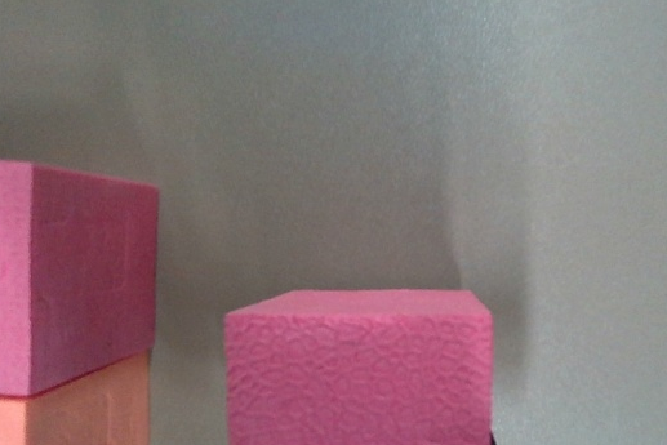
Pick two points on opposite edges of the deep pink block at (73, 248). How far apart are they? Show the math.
True size ~ 5.9 cm
Edge pixels: (73, 172), (73, 377)
Apparent size = 377 - 172 = 205 px
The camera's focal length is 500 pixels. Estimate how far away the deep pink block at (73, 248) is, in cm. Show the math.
Distance = focal length * true size / apparent size = 500 * 5.9 / 205 = 14.4 cm
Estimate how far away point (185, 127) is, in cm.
18.1
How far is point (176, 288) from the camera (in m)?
0.184
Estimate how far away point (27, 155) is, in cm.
18.3
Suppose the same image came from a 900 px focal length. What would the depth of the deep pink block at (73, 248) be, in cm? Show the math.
Distance = focal length * true size / apparent size = 900 * 5.9 / 205 = 25.9 cm
